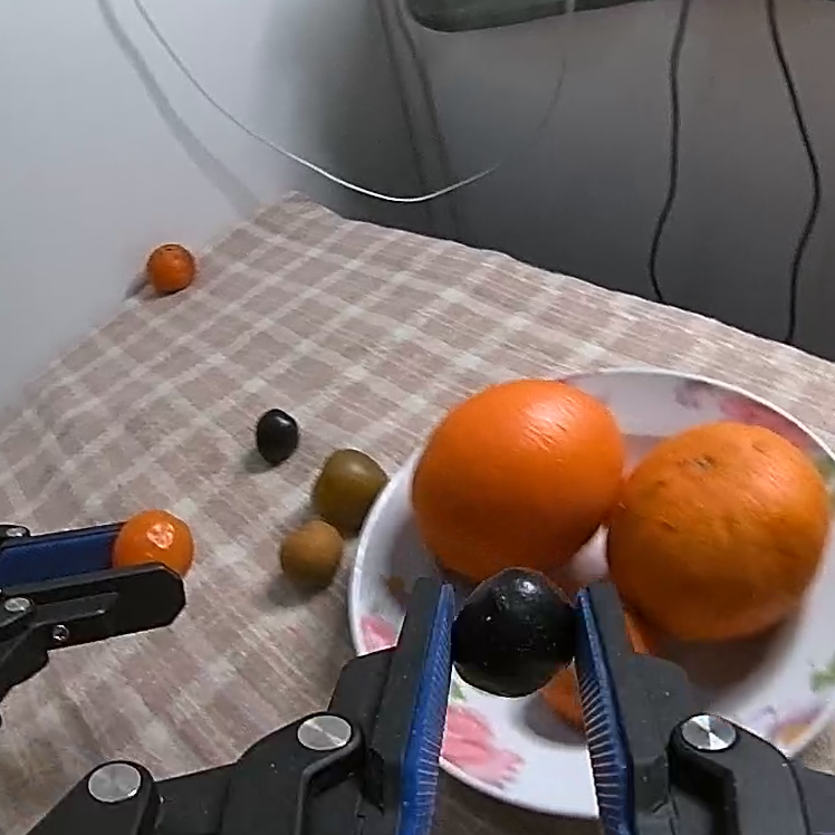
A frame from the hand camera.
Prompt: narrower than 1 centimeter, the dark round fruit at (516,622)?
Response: no

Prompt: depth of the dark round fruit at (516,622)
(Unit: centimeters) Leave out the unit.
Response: 11.8

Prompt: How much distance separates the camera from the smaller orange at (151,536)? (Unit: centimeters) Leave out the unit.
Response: 17.7

